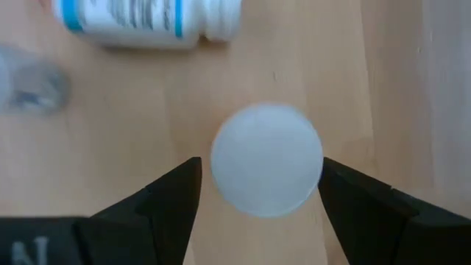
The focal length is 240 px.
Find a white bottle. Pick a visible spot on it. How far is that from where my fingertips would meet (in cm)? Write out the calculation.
Where the fingertips would meet: pixel (257, 173), depth ≈ 10.9 cm
White bottle: pixel (164, 24), depth ≈ 11.1 cm
Ahead = object depth - fingertip depth = 11.1 - 10.9 = 0.2 cm
Right of the fingertips ≈ -4.3 cm
Down from the fingertips ≈ -6.9 cm
Total distance = √(ahead² + right² + down²) = √(0.2² + (-4.3)² + (-6.9)²) = 8.1 cm
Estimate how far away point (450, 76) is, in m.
0.18
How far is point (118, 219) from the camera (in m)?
0.06
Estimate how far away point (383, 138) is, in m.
0.17
